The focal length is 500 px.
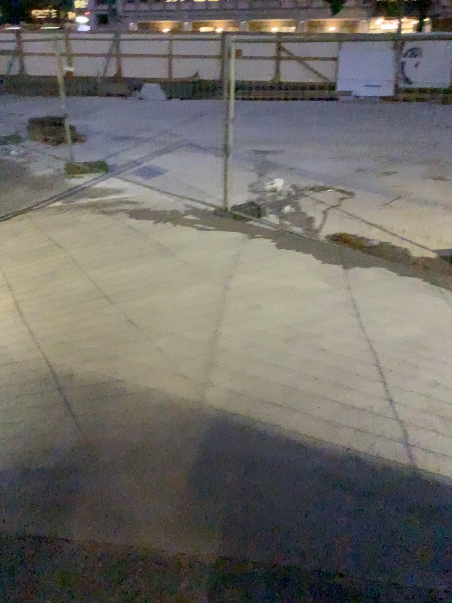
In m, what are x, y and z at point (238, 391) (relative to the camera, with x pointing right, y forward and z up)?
(0.06, 2.50, -0.48)

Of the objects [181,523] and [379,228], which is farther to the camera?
[379,228]

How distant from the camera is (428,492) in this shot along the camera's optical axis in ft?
6.08

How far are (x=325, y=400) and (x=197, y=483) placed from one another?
2.67ft

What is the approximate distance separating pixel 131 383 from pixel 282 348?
2.94 ft

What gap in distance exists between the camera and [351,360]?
9.12 feet

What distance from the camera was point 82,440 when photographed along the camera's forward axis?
2.13 m

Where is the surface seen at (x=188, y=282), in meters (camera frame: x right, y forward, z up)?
(-0.29, 3.90, 0.10)

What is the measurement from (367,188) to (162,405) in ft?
9.70

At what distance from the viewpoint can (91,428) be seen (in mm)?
2211

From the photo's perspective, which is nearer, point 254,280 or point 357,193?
point 254,280

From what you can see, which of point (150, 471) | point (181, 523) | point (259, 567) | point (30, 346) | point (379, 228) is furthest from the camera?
point (379, 228)

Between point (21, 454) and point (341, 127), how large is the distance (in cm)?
370

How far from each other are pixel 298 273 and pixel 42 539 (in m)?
2.89

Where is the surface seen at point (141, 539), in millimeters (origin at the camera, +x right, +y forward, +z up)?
(-278, 1654, -810)

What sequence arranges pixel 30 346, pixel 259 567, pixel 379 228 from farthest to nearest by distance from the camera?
pixel 379 228
pixel 30 346
pixel 259 567

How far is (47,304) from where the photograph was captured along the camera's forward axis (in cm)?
358

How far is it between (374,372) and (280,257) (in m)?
1.98

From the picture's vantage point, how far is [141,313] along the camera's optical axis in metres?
3.39

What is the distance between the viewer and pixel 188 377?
2619 mm

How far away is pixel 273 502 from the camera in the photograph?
5.96 ft

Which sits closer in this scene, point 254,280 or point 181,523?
point 181,523

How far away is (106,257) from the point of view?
452 cm
